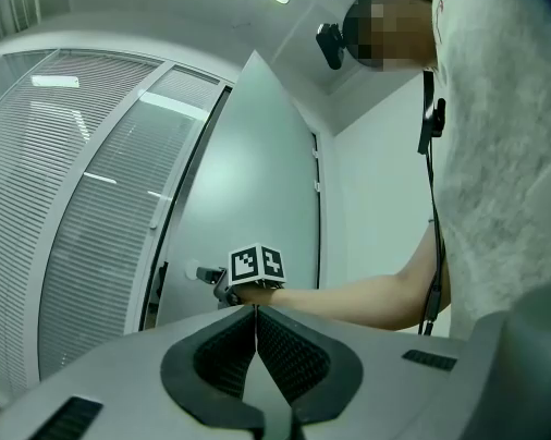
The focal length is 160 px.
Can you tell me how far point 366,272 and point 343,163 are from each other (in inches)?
35.33

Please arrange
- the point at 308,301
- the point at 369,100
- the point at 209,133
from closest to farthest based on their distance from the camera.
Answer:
the point at 308,301 < the point at 209,133 < the point at 369,100

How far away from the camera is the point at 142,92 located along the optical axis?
0.62 meters

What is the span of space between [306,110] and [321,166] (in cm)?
62.9

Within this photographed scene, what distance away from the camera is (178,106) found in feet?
2.41

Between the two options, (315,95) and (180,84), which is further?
(315,95)

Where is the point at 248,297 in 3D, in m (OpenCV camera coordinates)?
(-0.045, 0.138, 0.270)

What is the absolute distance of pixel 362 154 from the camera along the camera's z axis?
121.9 cm

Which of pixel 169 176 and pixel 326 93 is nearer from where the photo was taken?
pixel 169 176

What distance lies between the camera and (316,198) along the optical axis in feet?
3.65

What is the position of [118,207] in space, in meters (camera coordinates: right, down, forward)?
(-0.623, -0.057, 0.485)

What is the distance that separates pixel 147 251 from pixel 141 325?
0.914 ft

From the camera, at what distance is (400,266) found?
79.0cm

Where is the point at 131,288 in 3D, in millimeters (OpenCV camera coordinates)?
(-529, 253, 445)

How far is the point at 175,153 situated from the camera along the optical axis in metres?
0.67

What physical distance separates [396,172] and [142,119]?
151.3 cm

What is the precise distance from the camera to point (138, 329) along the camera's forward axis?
40.7 centimetres

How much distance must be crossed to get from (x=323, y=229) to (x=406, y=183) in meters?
0.59

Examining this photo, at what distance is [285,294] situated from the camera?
274 millimetres

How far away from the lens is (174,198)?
614 mm

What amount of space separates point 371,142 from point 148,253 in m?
1.59

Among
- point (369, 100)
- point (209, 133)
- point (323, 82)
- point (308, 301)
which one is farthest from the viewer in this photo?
point (323, 82)

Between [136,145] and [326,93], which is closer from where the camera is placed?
[136,145]
